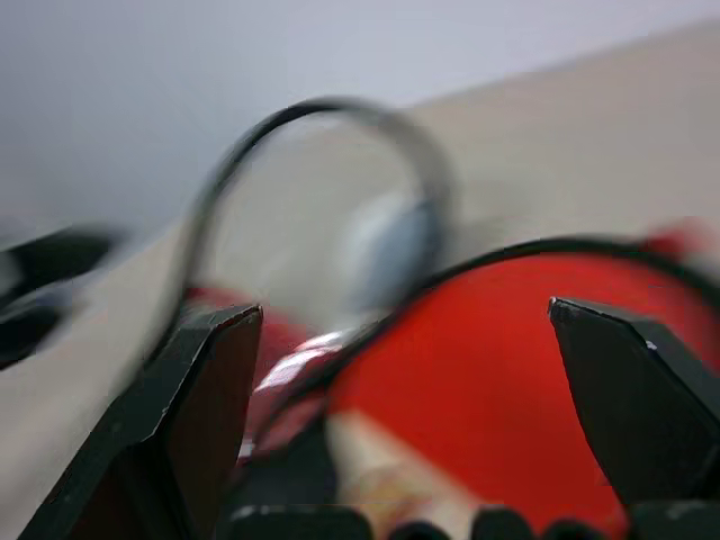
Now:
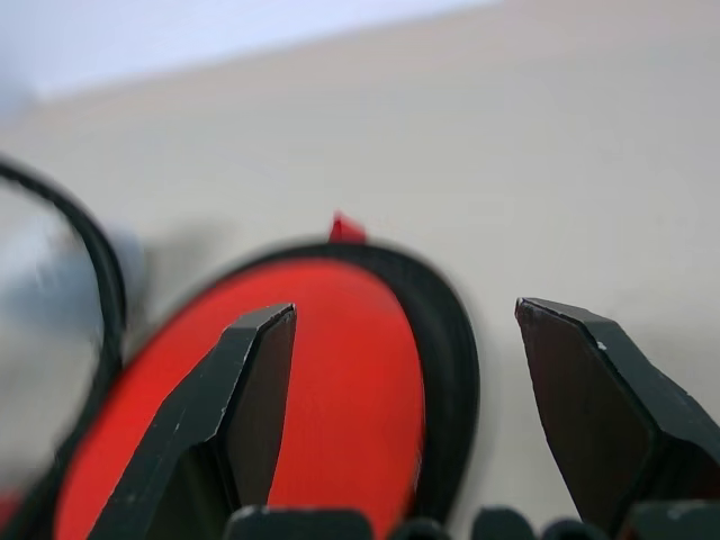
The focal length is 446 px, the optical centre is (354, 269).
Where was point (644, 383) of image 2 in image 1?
on the gripper
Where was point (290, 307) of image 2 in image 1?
on the gripper
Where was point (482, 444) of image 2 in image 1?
out of view
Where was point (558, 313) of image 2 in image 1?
on the gripper
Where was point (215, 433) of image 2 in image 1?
on the gripper
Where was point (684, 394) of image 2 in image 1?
on the gripper
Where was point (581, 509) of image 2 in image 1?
on the gripper
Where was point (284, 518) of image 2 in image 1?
on the gripper
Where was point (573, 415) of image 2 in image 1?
on the gripper
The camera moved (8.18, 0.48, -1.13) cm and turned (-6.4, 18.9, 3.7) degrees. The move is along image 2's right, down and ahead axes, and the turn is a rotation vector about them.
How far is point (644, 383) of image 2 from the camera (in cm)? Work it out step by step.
Match in image 1: it moves with the camera, so can't triangulate
Depth by eye ≈ 6.6 cm
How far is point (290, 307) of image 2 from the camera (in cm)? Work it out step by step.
Match in image 1: it moves with the camera, so can't triangulate
Depth by eye ≈ 10.1 cm
